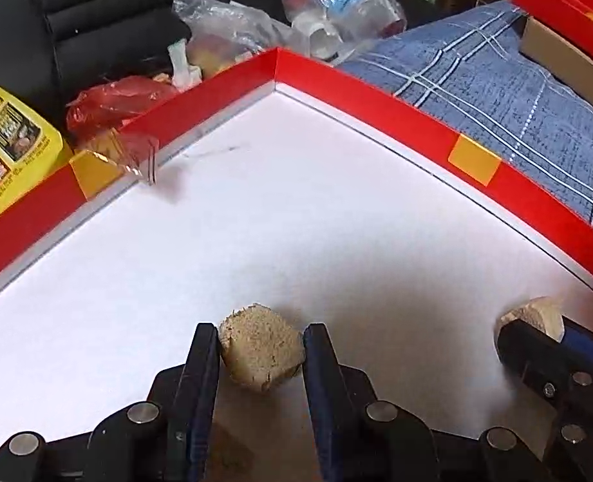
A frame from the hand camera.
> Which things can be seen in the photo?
In view are black gripper fingers, tan lumps, a white surface with a red and yellow border, plastic bags, a yellow package and blue patterned fabric.
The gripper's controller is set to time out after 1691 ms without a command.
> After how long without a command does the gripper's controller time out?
1691 ms
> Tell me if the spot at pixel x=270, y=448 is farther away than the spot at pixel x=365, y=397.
Yes
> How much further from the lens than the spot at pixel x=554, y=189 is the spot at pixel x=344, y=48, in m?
0.543
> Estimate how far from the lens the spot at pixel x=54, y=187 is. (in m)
0.132
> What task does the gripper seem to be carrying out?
It seems to be gripping a small, rough tan lump over a white surface with a red border.
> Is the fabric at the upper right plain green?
No, it is blue with pale lines.
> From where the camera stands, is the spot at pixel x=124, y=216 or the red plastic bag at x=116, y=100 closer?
spot at pixel x=124, y=216
